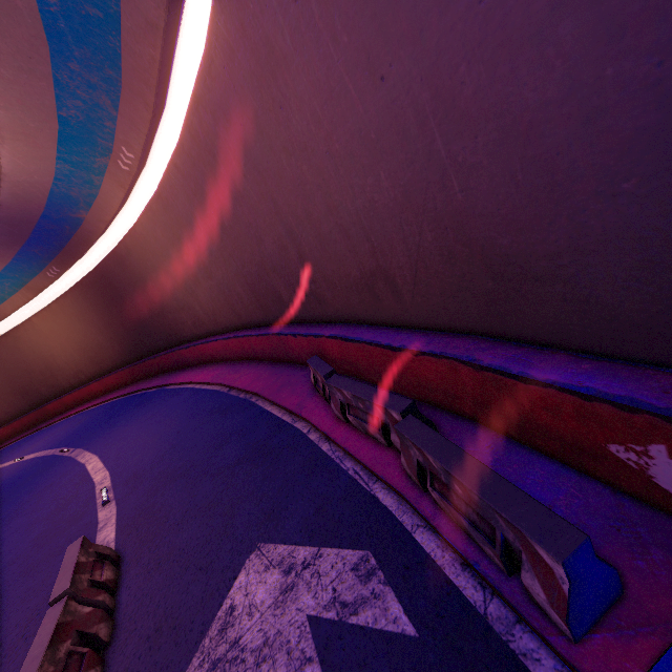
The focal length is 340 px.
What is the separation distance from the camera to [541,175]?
9.84ft

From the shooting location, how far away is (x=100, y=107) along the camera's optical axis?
395 inches

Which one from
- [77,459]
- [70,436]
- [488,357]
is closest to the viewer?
[488,357]

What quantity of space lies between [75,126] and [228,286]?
6.94m

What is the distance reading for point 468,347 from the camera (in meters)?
4.87

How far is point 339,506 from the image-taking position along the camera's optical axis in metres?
5.31

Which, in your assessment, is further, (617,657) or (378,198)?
(378,198)

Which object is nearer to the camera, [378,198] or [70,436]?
[378,198]

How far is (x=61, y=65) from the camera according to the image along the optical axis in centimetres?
868

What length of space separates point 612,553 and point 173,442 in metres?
11.3

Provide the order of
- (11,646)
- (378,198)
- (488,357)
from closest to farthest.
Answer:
(488,357), (378,198), (11,646)

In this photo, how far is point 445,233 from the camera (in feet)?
14.5

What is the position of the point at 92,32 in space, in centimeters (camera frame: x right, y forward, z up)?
(-550, 760, 687)

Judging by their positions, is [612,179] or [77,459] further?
[77,459]

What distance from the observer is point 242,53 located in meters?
5.73

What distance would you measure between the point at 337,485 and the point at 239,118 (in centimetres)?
751

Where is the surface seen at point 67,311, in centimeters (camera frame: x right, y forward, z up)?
(-1909, 2391, 176)

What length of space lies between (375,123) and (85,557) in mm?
8707

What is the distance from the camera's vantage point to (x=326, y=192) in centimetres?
609

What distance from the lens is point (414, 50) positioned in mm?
3359

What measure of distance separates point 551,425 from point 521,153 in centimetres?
290

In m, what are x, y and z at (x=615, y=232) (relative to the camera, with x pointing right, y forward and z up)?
(2.30, 2.76, 0.85)

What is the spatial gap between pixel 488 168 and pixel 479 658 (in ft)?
15.1
